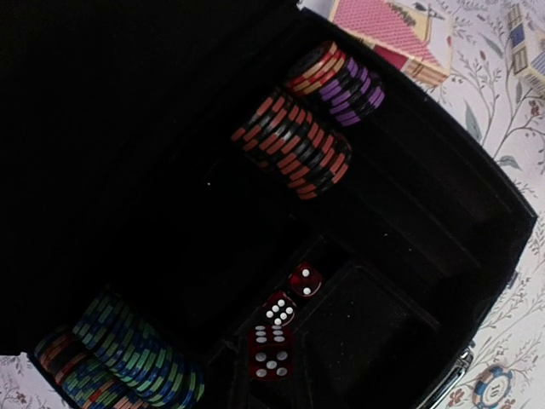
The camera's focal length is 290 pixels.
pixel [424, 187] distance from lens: 160 millimetres
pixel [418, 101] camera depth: 144 millimetres
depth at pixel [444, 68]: 157 millimetres
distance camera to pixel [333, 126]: 143 millimetres
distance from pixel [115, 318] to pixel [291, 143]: 126 millimetres
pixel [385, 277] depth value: 141 millimetres
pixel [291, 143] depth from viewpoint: 131 millimetres
